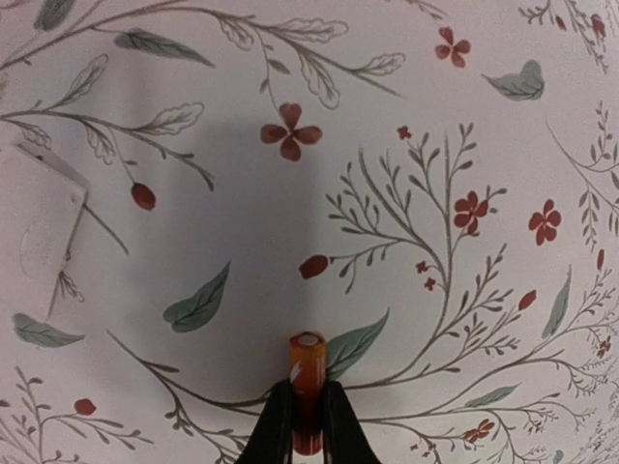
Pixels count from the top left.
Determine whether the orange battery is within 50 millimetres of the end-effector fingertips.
Yes.
